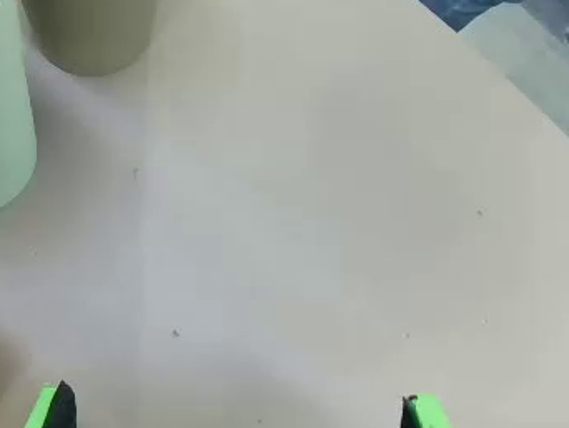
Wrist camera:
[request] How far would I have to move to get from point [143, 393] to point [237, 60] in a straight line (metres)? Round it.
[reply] 0.18 m
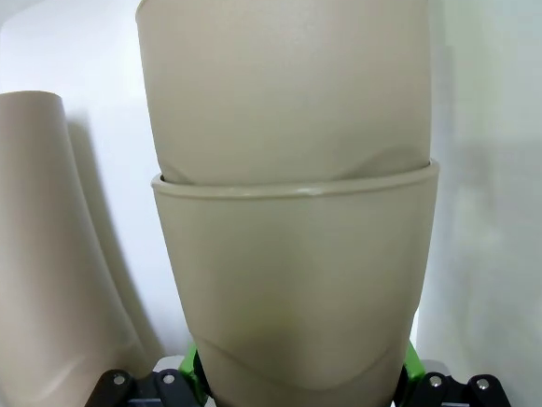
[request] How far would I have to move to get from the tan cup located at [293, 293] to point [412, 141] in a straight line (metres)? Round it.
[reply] 0.04 m
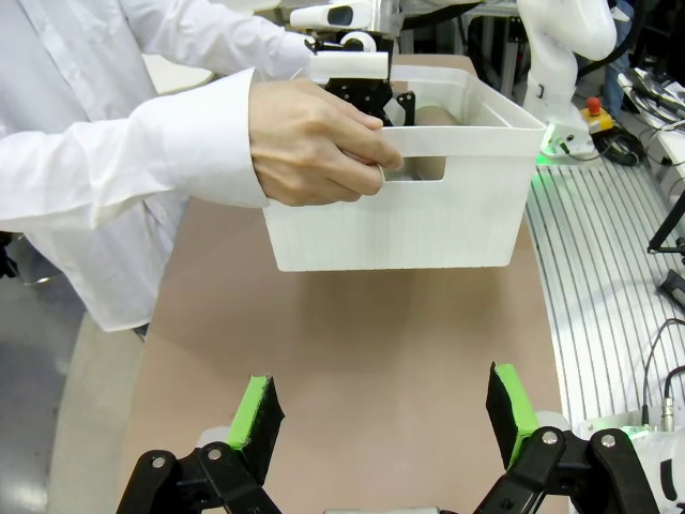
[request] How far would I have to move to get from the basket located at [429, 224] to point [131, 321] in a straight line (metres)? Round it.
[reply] 0.59 m
